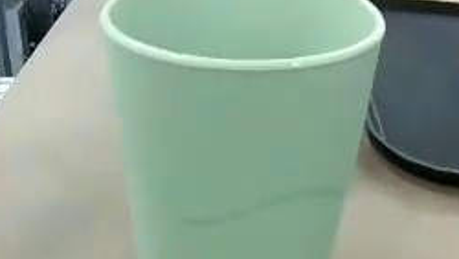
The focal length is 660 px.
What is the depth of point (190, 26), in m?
0.237
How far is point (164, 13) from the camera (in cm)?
22.9
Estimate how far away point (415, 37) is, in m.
0.607
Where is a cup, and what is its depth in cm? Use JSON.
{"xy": [241, 70], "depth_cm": 16.5}
